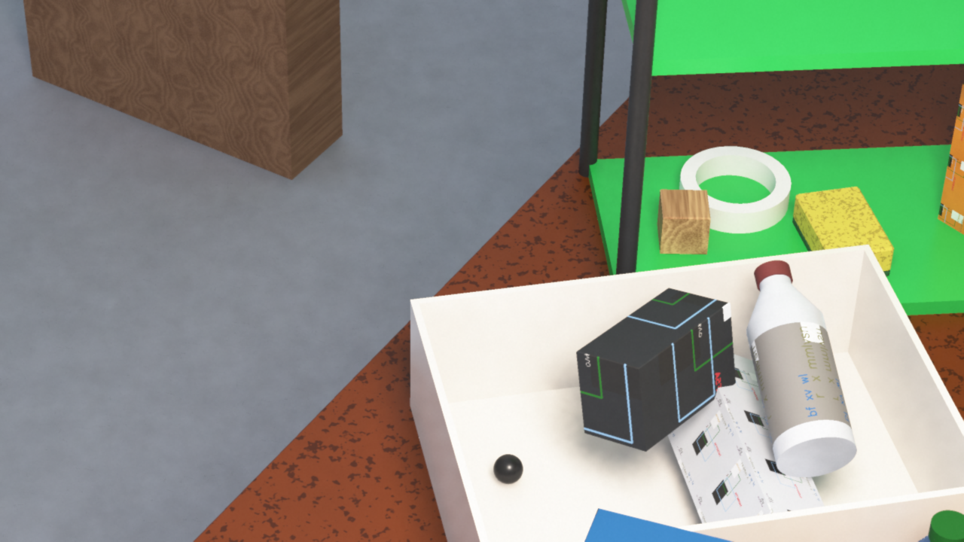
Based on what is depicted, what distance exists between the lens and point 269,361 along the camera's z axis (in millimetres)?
3384

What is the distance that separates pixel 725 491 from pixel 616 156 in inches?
21.07

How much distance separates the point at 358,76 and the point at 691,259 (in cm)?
186.5

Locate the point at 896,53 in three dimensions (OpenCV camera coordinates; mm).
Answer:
(343, -180, 1930)

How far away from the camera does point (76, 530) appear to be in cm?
311.7

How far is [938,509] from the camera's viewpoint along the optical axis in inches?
70.07

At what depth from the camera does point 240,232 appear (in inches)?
142.26

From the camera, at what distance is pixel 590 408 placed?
72.98 inches

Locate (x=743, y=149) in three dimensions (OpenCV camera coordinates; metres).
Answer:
(0.251, -0.117, 2.243)

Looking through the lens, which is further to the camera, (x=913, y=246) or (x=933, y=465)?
(x=913, y=246)

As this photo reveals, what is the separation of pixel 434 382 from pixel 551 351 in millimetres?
172

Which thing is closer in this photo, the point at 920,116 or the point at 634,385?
the point at 634,385

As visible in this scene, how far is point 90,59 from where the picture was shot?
3813 mm

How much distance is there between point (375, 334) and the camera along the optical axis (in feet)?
11.269

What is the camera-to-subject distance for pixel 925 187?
224.2cm

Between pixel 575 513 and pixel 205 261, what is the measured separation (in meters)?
1.732
